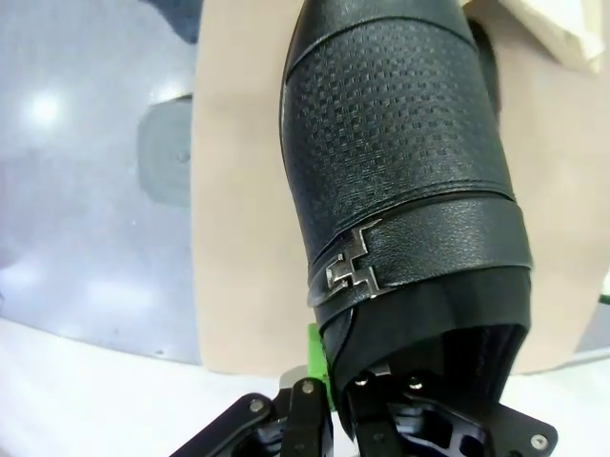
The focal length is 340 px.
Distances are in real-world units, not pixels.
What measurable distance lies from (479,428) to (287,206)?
29.6cm

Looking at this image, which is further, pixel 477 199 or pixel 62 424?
pixel 62 424

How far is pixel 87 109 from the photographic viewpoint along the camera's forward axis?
104.8 cm

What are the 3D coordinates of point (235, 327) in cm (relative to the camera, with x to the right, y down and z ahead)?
(-9.3, 9.8, 40.7)

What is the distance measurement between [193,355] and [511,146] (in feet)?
4.894

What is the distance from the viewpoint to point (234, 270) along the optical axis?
0.377 meters

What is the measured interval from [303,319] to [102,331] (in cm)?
146.3

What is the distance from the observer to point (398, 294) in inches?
3.80

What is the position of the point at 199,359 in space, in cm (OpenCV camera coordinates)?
(-51.3, 51.2, 146.5)

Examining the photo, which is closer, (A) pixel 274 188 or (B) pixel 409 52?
(B) pixel 409 52

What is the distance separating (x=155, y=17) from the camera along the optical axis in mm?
941

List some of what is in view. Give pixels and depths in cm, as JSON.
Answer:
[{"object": "metal buckle", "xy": [347, 271], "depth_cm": 10.4}]

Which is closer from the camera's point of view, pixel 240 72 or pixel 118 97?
pixel 240 72

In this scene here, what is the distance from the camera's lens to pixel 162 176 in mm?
853

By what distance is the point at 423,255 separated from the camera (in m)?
0.095

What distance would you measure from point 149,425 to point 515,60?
214.8 cm

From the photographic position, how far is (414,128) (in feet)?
0.336

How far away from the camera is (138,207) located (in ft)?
3.936
